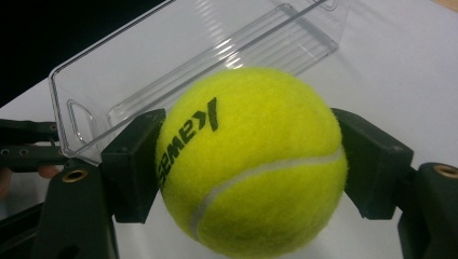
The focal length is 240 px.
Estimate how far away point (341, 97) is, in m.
0.217
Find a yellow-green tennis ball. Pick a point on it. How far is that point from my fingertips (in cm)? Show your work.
Where the fingertips would meet: at (247, 143), depth ~ 11.2 cm
Yellow-green tennis ball: at (252, 162), depth ~ 6.1 cm
Forward = object depth - fingertip depth = 6.1 - 11.2 = -5.1 cm
Right of the fingertips ~ -0.3 cm
Down from the fingertips ~ 0.2 cm
Distance = sqrt(forward**2 + right**2 + down**2) = sqrt((-5.1)**2 + (-0.3)**2 + 0.2**2) = 5.1 cm
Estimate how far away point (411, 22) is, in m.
0.234
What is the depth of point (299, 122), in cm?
6.6
